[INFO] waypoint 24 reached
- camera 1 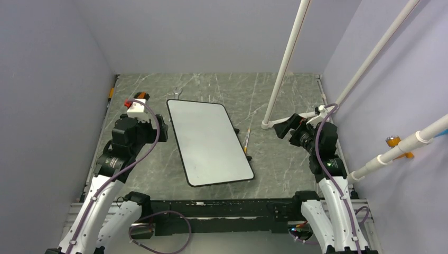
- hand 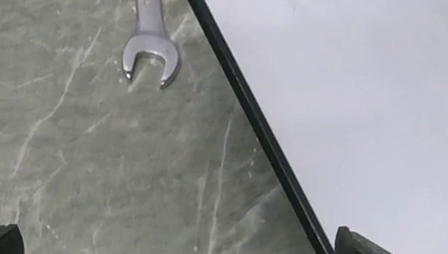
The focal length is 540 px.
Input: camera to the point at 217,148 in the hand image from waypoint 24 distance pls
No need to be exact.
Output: The camera is separated from the point at 217,148 in the hand image from waypoint 24 by 397mm.
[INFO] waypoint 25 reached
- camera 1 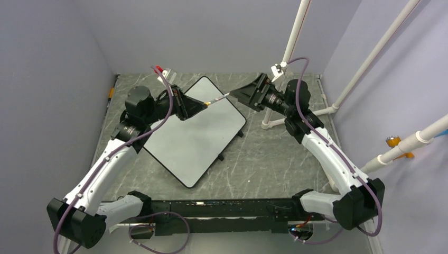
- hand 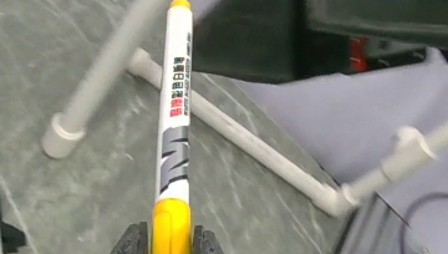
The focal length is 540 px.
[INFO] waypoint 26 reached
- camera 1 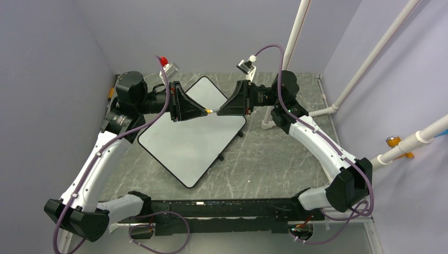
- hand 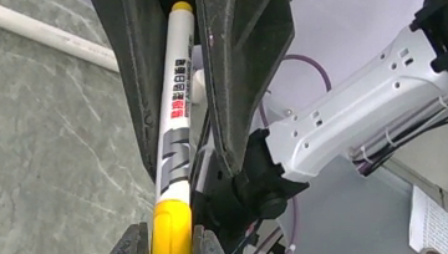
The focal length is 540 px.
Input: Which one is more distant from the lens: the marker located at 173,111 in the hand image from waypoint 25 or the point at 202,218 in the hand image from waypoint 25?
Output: Of the pair the marker located at 173,111 in the hand image from waypoint 25 and the point at 202,218 in the hand image from waypoint 25, the one farther out is the point at 202,218 in the hand image from waypoint 25.
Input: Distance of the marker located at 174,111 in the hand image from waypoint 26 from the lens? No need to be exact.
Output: The marker located at 174,111 in the hand image from waypoint 26 sits 170mm from the camera.
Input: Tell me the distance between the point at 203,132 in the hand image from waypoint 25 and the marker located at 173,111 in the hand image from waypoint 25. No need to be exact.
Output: Measured in 3D, the distance from the point at 203,132 in the hand image from waypoint 25 to the marker located at 173,111 in the hand image from waypoint 25 is 542mm.
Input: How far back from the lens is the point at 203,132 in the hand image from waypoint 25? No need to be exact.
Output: The camera sees the point at 203,132 in the hand image from waypoint 25 at a depth of 719mm.
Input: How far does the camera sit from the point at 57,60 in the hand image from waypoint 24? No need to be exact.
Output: The point at 57,60 in the hand image from waypoint 24 has a depth from the camera of 404mm.
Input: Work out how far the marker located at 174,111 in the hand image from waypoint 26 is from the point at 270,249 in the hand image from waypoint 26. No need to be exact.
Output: The segment joining the marker located at 174,111 in the hand image from waypoint 26 and the point at 270,249 in the hand image from waypoint 26 has a length of 566mm.
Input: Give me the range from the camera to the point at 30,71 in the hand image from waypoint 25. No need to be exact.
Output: The photo places the point at 30,71 in the hand image from waypoint 25 at a depth of 609mm.
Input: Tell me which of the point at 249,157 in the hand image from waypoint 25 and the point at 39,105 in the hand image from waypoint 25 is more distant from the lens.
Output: Given the point at 249,157 in the hand image from waypoint 25 and the point at 39,105 in the hand image from waypoint 25, the farther one from the lens is the point at 249,157 in the hand image from waypoint 25.
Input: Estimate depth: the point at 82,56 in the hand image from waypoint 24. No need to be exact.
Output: Judging by eye, the point at 82,56 in the hand image from waypoint 24 is 408mm from the camera.
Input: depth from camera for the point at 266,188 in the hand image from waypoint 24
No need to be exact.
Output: The camera depth at the point at 266,188 in the hand image from waypoint 24 is 392mm.
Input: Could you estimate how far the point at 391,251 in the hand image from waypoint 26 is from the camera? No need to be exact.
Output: The point at 391,251 in the hand image from waypoint 26 is at a depth of 872mm.
